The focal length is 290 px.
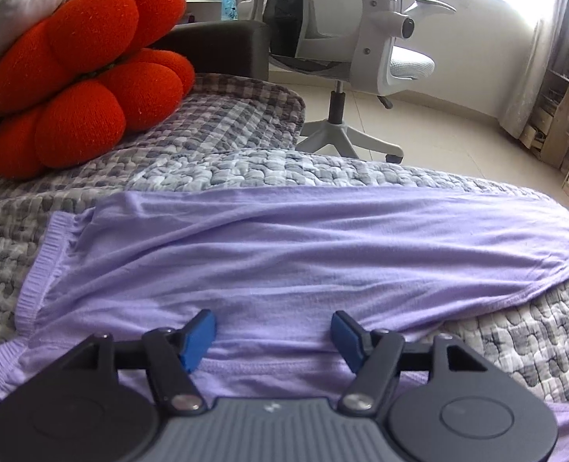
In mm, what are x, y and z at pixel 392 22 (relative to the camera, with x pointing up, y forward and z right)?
(443, 472, 231)

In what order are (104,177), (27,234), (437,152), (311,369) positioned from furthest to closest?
(437,152) → (104,177) → (27,234) → (311,369)

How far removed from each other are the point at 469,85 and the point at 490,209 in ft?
6.81

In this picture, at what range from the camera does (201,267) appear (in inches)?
6.85

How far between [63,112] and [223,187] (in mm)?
249

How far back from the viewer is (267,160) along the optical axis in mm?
274

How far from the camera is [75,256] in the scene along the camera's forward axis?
18.9 centimetres

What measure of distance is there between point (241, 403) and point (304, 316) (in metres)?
0.10

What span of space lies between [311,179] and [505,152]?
188.9 cm

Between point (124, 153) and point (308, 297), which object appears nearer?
point (308, 297)

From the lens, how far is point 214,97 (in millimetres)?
494

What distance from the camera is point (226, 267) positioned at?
17.2 centimetres

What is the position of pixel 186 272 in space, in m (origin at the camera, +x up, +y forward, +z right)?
(-0.025, 0.172, -0.060)

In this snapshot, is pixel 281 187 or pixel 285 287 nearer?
pixel 285 287

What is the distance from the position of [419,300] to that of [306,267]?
0.248 ft

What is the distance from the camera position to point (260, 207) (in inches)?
7.96

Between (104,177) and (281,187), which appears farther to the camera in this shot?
(104,177)

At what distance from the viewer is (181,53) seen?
479mm

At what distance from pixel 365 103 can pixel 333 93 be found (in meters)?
0.92

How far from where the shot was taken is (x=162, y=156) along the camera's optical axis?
318mm

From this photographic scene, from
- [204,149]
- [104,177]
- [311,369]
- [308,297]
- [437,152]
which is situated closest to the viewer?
[311,369]

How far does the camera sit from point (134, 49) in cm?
33.7

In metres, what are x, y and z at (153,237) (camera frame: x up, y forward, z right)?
(-0.004, 0.182, -0.087)
